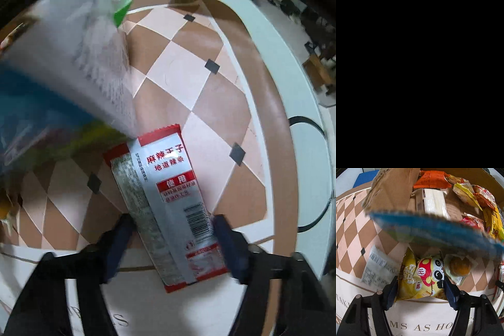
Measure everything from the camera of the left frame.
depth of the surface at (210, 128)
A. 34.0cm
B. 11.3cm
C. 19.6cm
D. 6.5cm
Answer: B
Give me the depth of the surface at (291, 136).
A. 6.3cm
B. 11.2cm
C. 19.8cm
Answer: B
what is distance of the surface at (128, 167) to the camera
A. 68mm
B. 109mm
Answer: B
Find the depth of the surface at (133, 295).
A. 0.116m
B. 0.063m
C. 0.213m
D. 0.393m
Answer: A
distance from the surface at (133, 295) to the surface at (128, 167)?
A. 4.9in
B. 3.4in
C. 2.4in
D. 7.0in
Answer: A
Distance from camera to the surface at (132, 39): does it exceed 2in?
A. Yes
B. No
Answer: A
